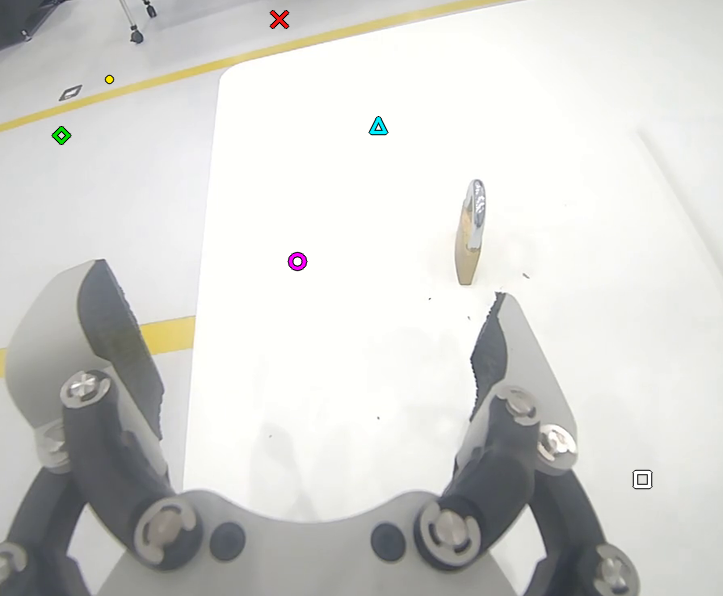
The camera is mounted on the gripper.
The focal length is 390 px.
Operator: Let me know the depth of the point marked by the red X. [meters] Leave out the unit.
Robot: 2.1
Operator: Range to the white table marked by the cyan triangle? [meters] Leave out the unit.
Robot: 0.4
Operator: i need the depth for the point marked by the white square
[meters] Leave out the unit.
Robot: 0.2
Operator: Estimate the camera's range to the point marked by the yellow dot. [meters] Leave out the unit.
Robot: 2.1
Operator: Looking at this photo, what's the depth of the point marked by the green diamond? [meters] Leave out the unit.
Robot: 1.8
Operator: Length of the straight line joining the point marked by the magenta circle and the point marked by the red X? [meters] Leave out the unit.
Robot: 2.4
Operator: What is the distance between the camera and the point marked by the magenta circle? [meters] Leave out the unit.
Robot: 0.3
